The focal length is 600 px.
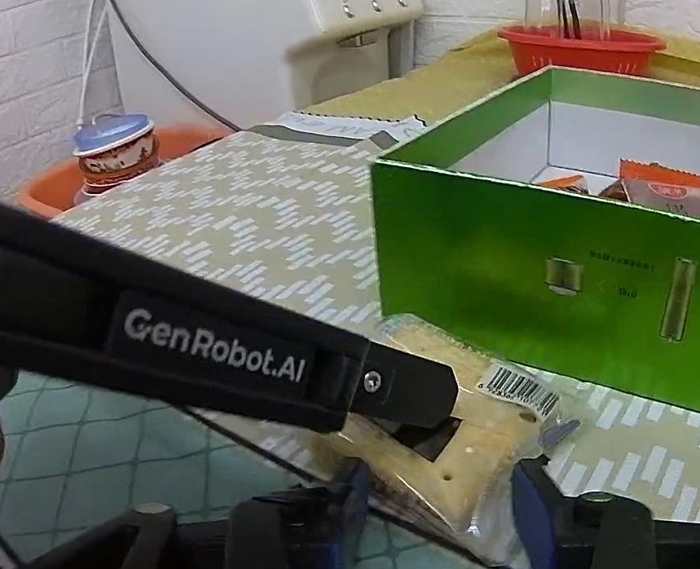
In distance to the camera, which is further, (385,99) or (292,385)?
(385,99)

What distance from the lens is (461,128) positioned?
0.260 m

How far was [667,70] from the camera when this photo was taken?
0.616 m

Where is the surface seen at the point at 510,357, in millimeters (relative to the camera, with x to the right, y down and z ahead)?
(57, 26, 211)

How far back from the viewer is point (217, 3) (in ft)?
2.324

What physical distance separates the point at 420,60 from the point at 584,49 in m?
0.352

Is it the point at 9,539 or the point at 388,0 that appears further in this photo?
the point at 388,0

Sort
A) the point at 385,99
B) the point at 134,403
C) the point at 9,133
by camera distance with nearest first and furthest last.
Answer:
the point at 134,403 → the point at 385,99 → the point at 9,133

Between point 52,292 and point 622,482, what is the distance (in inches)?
6.13

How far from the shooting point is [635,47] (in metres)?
0.512

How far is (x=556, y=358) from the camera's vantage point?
199mm

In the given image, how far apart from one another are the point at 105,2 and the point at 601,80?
0.876 metres

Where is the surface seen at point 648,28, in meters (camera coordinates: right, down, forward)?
(0.344, -0.316, 0.620)

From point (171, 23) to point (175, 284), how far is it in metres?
0.822

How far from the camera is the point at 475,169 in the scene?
11.12 inches

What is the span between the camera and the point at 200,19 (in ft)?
2.425

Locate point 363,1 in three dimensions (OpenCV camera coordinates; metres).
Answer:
(0.007, -0.346, 0.688)

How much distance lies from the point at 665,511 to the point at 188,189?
1.169 ft

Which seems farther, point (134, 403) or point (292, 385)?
point (134, 403)

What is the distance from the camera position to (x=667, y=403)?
0.593 ft

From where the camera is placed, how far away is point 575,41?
51.9cm

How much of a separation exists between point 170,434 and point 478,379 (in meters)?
0.109

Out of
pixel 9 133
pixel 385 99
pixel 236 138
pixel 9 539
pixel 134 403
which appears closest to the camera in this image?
pixel 9 539
